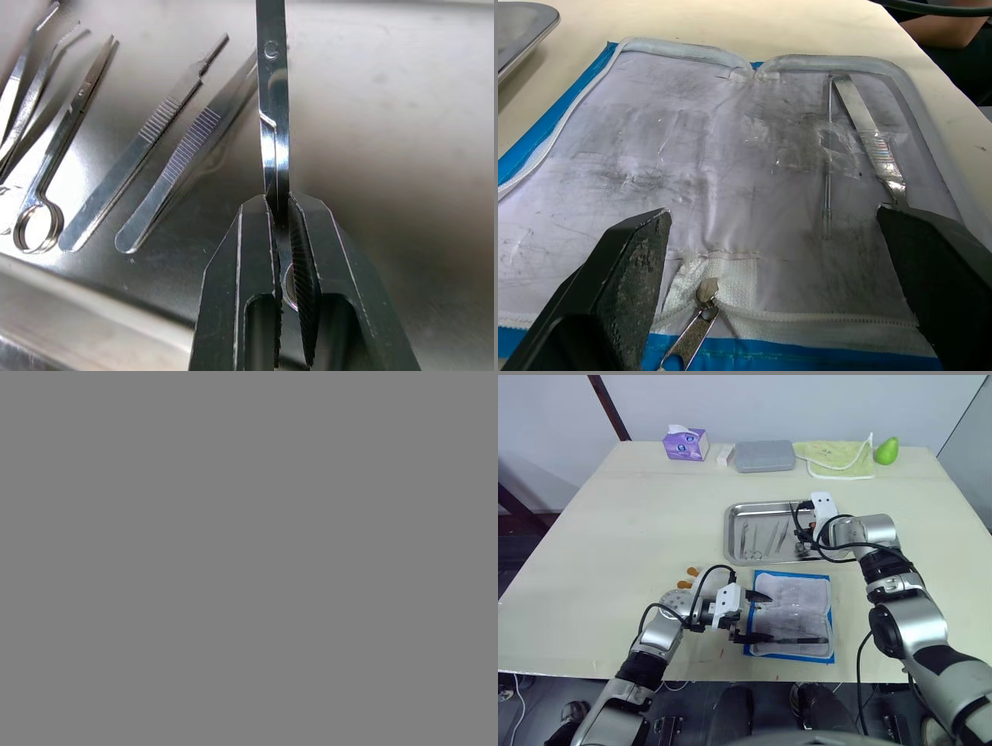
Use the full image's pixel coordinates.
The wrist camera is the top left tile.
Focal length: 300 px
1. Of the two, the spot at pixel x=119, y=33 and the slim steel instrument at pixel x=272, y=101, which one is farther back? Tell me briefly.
The spot at pixel x=119, y=33, by depth.
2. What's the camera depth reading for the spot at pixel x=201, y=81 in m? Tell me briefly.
The spot at pixel x=201, y=81 sits about 0.14 m away.
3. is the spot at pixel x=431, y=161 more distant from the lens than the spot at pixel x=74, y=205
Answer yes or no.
no
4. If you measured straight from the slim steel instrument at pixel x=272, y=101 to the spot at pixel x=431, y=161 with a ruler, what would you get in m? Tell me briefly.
Straight line: 0.07 m.
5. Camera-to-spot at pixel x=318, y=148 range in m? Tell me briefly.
0.12 m or so.
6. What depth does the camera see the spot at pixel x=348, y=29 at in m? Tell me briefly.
Approximately 0.13 m.
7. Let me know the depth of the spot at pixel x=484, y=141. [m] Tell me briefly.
0.11 m.
